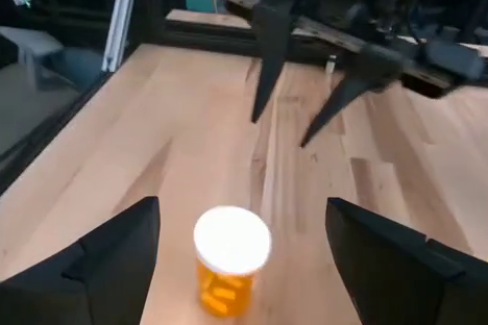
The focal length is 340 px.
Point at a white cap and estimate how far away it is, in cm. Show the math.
Position in the image: (232, 232)
Edge pixels: (194, 241), (270, 241)
Apparent size = 270 - 194 = 76 px
Physical size ≈ 4.5 cm
Depth = focal length × physical size / apparent size = 340 × 4.5 / 76 = 20.1 cm
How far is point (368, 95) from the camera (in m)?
0.472
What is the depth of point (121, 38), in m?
0.500
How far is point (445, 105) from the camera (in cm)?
45.8
